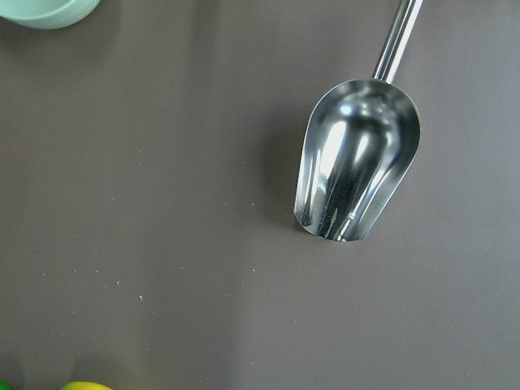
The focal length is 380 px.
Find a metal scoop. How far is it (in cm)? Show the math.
Position in the image: (363, 127)
Opposite edges: (315, 107), (420, 129)
Size in the image = √((420 − 315)² + (129 − 107)²) = 107 px
Real size ≈ 9.0 cm
Depth = focal length × real size ÷ size in the image = 380 × 9.0 ÷ 107 = 32.0 cm
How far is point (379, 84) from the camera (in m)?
0.32
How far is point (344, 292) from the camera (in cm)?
35.1
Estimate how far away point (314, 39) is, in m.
0.37
